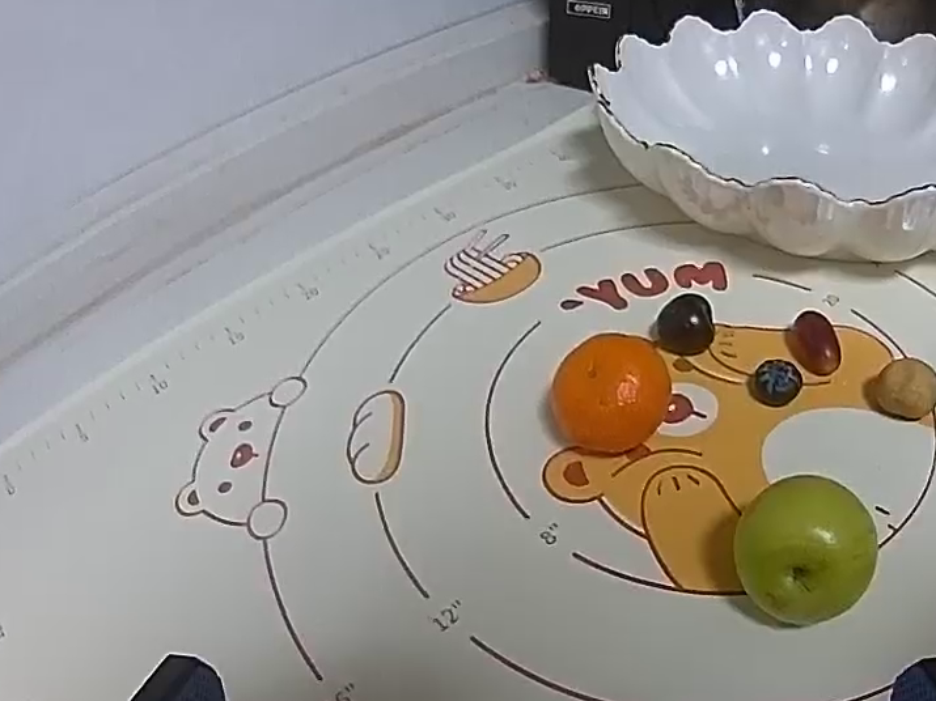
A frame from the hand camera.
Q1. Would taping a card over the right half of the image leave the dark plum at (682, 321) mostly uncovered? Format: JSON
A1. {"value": "no"}

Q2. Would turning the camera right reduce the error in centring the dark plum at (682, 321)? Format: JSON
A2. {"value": "yes"}

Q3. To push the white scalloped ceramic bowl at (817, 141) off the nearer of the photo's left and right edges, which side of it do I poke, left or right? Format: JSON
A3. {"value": "left"}

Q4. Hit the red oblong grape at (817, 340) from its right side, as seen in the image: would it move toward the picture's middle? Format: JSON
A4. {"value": "yes"}

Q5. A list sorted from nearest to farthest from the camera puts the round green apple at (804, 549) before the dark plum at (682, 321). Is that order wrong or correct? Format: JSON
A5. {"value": "correct"}

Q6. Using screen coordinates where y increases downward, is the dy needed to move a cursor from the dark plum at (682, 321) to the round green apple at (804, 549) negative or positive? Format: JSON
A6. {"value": "positive"}

